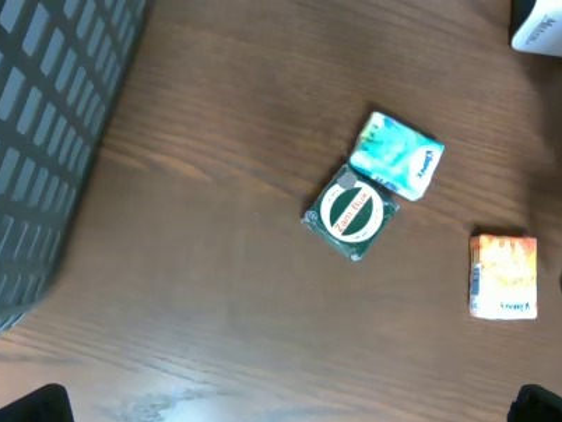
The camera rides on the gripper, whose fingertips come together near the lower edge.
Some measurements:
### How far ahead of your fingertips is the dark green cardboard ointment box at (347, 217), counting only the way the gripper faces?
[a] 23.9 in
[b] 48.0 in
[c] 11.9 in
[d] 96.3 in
[c]

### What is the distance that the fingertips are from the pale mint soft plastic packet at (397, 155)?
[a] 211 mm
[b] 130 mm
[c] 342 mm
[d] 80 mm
[c]

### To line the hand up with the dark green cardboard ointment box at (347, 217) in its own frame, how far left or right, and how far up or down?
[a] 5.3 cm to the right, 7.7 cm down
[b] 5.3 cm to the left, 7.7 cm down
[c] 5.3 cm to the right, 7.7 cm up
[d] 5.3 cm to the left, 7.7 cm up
[a]

